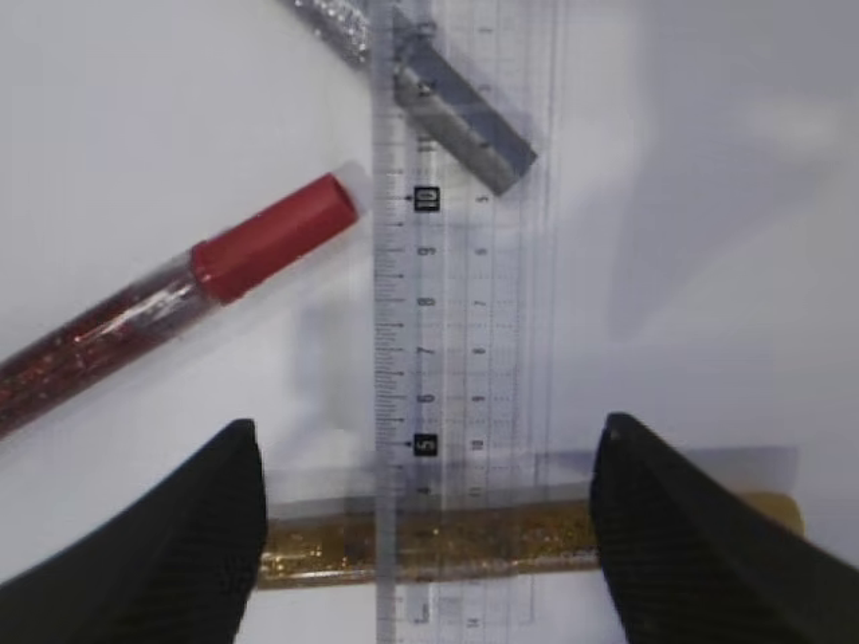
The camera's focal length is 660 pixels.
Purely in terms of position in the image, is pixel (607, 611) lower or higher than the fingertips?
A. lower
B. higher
A.
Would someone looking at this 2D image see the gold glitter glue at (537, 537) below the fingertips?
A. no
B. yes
B.
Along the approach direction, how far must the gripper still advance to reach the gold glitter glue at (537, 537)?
0.8 cm
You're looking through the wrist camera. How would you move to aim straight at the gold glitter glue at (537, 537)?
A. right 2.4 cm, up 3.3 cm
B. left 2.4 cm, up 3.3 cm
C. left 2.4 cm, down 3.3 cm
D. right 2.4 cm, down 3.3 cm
D.
